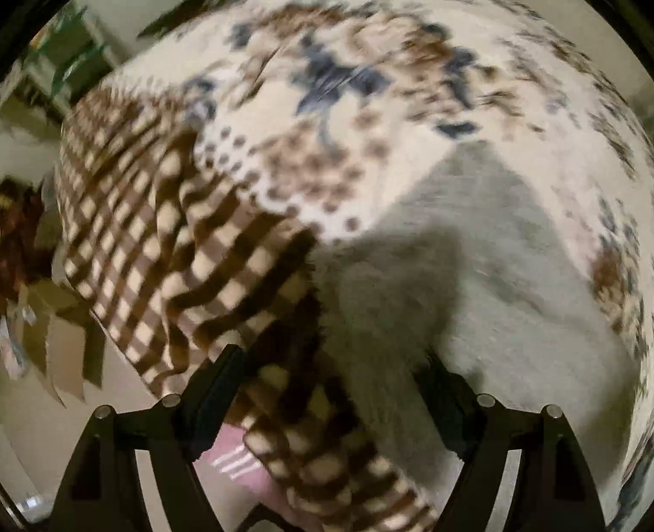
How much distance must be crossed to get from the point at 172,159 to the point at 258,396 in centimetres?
17.9

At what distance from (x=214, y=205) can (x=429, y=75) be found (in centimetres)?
25.4

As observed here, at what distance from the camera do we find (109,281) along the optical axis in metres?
0.158

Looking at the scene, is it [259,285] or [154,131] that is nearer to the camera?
[259,285]

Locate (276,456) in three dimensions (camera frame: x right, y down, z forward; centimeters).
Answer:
(-3.1, 11.6, 12.5)

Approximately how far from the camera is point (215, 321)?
14.1 centimetres

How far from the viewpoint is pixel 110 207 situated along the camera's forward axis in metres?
0.166

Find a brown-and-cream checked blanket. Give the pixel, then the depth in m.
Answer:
[154,225], 0.159 m

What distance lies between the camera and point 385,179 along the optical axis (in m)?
0.176

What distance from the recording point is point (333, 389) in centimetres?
13.7

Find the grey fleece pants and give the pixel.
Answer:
(466, 294)

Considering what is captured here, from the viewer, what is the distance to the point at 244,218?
162 mm

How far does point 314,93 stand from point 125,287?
225 millimetres

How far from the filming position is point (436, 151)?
0.186 m

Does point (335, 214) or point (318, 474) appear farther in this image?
point (335, 214)

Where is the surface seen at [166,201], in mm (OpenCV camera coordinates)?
(-116, -48, 158)

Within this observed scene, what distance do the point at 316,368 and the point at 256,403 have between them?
41mm

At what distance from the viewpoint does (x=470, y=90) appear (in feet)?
0.688

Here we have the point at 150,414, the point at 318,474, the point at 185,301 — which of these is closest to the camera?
the point at 150,414
